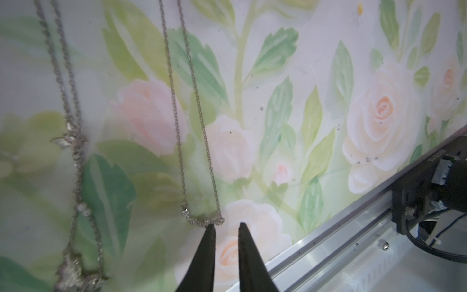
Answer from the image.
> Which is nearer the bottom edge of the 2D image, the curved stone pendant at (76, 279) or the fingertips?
The curved stone pendant at (76, 279).
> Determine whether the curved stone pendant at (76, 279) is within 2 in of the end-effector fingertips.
No.
